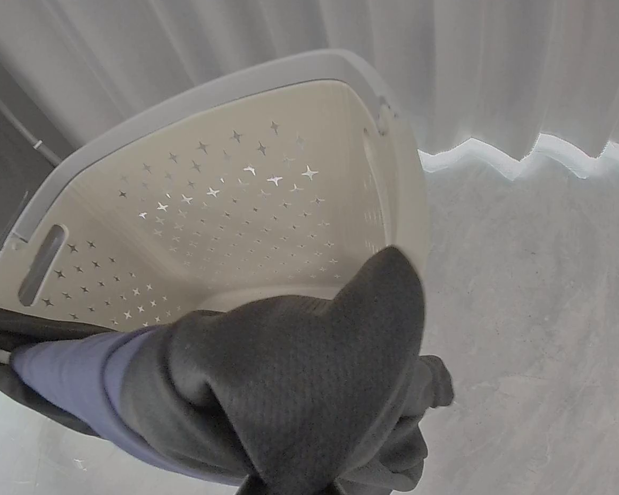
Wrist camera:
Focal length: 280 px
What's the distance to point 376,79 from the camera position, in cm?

Around 15.3 cm

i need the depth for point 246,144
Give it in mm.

Around 276 mm

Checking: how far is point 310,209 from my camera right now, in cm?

Around 34.3 cm

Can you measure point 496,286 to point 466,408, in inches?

Around 8.3 in

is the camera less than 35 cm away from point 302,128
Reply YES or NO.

YES

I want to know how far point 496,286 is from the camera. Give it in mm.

Around 415 mm

